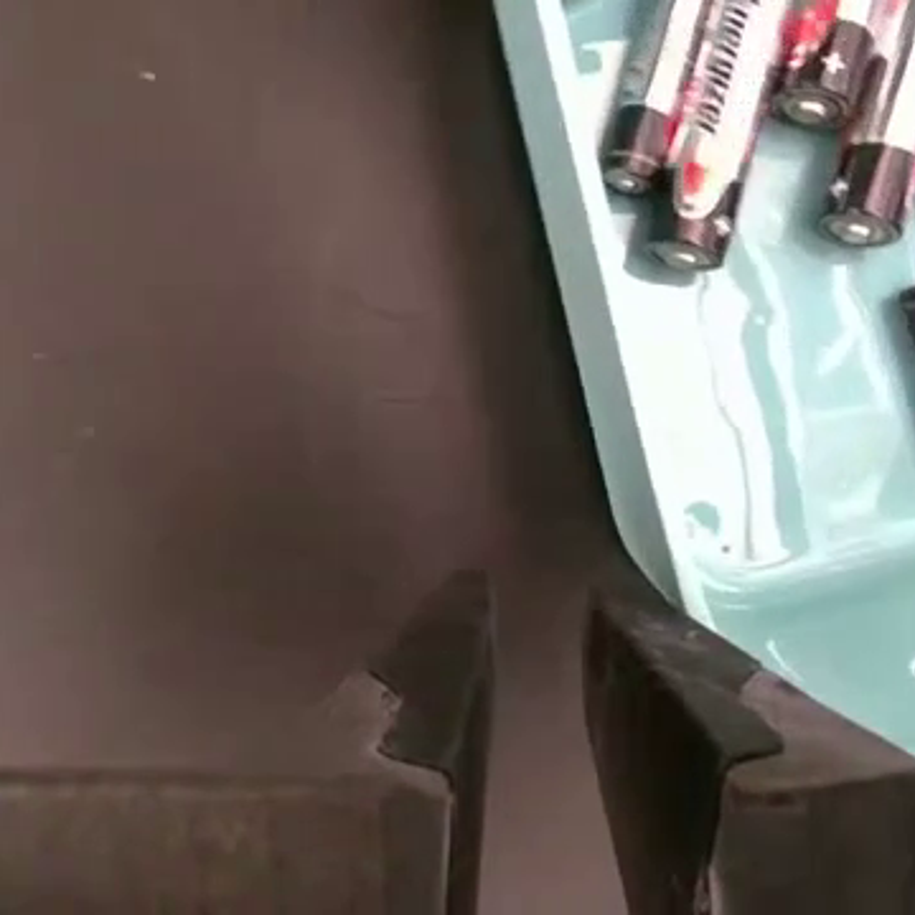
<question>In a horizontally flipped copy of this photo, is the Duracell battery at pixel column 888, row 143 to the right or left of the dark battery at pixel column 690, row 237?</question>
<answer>left</answer>
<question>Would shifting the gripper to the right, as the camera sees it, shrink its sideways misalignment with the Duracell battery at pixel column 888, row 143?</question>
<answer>yes</answer>
